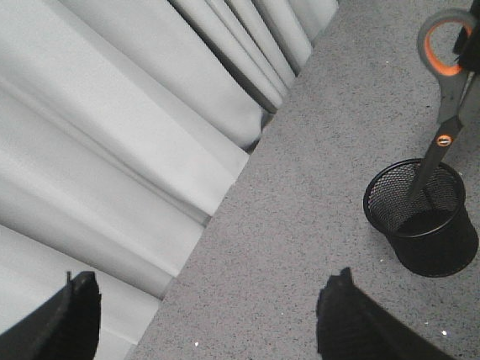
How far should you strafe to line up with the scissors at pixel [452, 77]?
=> Right: 18.2 centimeters
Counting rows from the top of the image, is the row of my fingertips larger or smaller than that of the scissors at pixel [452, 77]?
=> Larger
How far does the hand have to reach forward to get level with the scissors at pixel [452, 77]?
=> 21.9 centimeters
